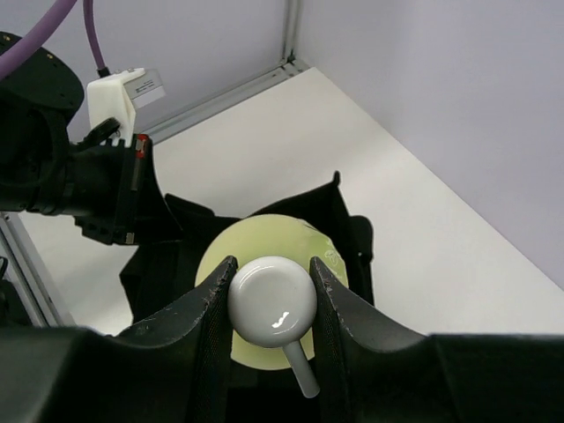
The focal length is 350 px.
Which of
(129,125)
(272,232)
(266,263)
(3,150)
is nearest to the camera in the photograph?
(266,263)

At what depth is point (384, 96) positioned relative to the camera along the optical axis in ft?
2.368

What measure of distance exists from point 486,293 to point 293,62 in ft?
2.249

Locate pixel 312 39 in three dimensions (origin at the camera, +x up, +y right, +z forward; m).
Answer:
(0.409, 0.071, 0.801)

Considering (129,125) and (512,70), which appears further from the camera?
(512,70)

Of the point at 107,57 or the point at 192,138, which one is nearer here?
the point at 107,57

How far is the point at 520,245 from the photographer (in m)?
0.650

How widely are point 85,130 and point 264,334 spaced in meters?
0.717

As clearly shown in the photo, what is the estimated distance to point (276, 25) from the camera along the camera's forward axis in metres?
0.797

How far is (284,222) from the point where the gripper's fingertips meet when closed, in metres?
0.023

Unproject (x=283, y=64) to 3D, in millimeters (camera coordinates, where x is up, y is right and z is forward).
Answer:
(384, 4, 883)

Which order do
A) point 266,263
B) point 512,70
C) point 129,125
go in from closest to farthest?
1. point 266,263
2. point 129,125
3. point 512,70

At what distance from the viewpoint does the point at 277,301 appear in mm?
114

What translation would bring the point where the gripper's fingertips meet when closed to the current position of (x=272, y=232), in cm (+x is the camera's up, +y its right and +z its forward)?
(1.2, -0.1, 1.2)

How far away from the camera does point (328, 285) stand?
108mm

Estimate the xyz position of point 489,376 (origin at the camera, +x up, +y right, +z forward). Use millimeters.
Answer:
(-15, 19, 32)

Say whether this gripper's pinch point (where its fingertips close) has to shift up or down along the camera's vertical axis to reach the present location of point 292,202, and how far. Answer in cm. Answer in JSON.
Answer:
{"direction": "up", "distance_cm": 3.2}

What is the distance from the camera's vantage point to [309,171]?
0.700 m

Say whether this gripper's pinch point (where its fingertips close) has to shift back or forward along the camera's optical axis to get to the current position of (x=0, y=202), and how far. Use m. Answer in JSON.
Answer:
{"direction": "forward", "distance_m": 0.080}

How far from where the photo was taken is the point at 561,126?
0.491 m

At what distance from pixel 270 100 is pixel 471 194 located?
18.46 inches

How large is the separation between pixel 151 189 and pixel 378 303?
424 mm

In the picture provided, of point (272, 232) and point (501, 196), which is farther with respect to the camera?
point (501, 196)

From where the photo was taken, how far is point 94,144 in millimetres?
294

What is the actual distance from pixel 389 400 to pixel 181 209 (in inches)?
13.06

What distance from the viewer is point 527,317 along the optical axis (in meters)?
0.598

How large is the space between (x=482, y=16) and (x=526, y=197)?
0.306 m
